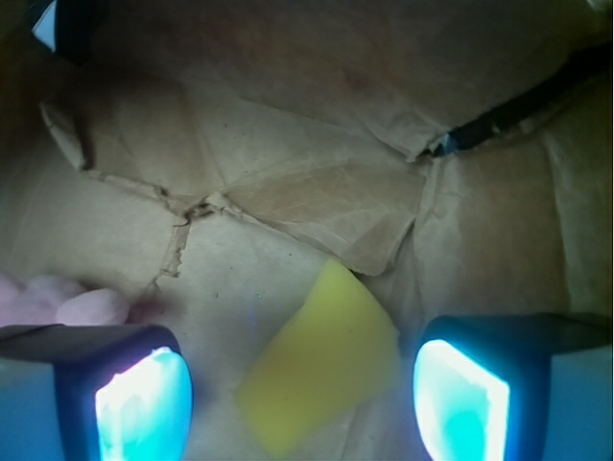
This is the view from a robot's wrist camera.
Q1. Quick sanity check: pixel <357, 293> more than 20 centimetres out from the camera?
A1. no

Q2. From this vantage point, how far off is the sponge? Answer in cm. A rough figure will do. Say it as you would aloud.
A2. nine centimetres

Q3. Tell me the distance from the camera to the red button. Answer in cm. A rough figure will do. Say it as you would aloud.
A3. can't see any red button

